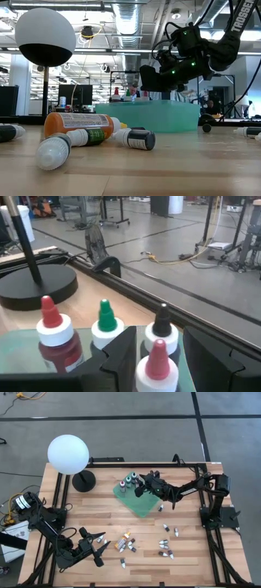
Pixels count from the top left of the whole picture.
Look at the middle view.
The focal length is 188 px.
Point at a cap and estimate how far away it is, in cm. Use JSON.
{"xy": [158, 352], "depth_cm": 11.1}
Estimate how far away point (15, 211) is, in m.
0.308
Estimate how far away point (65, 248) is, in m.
3.184
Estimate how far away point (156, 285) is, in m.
2.216
